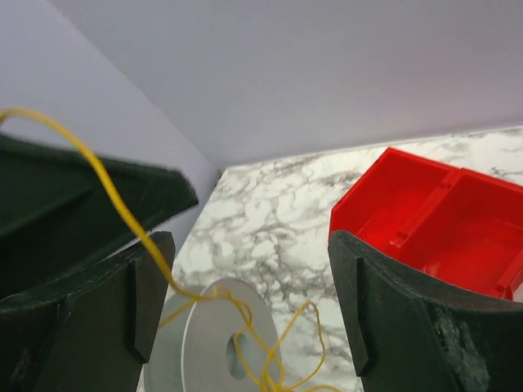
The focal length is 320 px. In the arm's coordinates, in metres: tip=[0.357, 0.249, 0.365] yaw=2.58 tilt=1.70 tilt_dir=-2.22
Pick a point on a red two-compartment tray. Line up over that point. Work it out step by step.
Red two-compartment tray: at (447, 220)
Where the gripper would land: (250, 240)
Error right in the image ≈ 0.112 m
Error up in the image ≈ 0.204 m
Image right, in the arm's axes = (cos(yaw), sin(yaw)) = (cos(2.58), sin(2.58)) = (-0.846, 0.533)
Image up, in the arm's axes = (-sin(yaw), cos(yaw)) = (-0.533, -0.846)
Move = error right × image right + error up × image up = 0.112 × (-0.846, 0.533) + 0.204 × (-0.533, -0.846) = (-0.203, -0.113) m
Target = tip + move = (0.357, 0.249) + (-0.203, -0.113) = (0.154, 0.136) m
Length of the move = √((-0.203)² + (-0.113)²) = 0.232 m
Lined up before the move (within 0.02 m)? 0.232 ≥ 0.02, so no
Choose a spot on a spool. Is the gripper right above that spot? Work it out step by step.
Spool: at (194, 358)
Where the gripper would land: (250, 240)
Error right in the image ≈ -0.188 m
Error up in the image ≈ 0.046 m (as if seen from straight overhead; perspective puts the point's pixel below the landing spot)
Image right, in the arm's axes = (cos(yaw), sin(yaw)) = (cos(2.58), sin(2.58)) = (-0.846, 0.533)
Image up, in the arm's axes = (-sin(yaw), cos(yaw)) = (-0.533, -0.846)
Move = error right × image right + error up × image up = -0.188 × (-0.846, 0.533) + 0.046 × (-0.533, -0.846) = (0.135, -0.139) m
Target = tip + move = (0.357, 0.249) + (0.135, -0.139) = (0.492, 0.110) m
Length of the move = √(0.135² + (-0.139)²) = 0.194 m
Lined up (within 0.02 m)? 0.194 ≥ 0.02, so no
